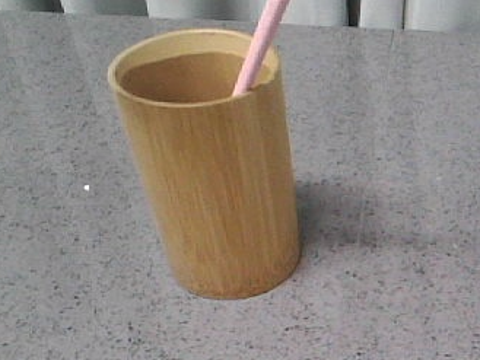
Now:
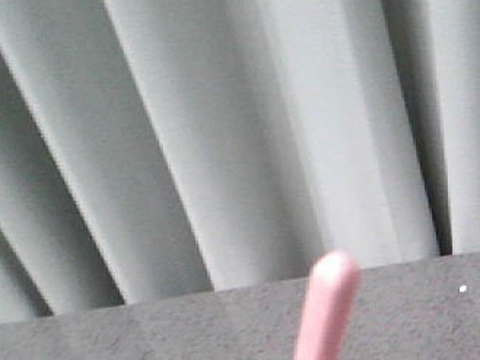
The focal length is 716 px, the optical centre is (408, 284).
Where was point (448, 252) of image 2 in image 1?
[355, 25]
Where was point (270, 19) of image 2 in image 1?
out of view
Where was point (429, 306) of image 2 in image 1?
[333, 61]
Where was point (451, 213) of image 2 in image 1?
out of view
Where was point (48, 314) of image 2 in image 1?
out of view
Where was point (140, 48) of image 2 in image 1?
out of view
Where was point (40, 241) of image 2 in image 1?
out of view
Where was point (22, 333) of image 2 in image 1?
out of view
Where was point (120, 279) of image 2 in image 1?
out of view
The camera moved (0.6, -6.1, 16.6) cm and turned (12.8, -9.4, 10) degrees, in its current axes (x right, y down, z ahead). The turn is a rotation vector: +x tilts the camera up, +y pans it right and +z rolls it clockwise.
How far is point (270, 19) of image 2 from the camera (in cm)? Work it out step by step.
Same point in image 1: out of view, so can't triangulate
Depth ≈ 49.2 cm
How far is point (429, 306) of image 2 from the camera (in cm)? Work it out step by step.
Same point in image 1: (333, 61)
Lens distortion: small
With the camera's turn undone = (333, 61) rotated by (-12.8, 9.4, -10) degrees = (429, 234)
Shift in y = 234 − 306 = -72 px
Pixels from centre = 234 − 284 = -50 px
Depth = (focal length × move down − pixels from centre × move ahead) ÷ shift = (716 × (-6.1) − (-50) × 16.6) ÷ (-72) = (-4367.6 − (-830)) ÷ (-72) = -3537.6 ÷ (-72) = 49.1 cm
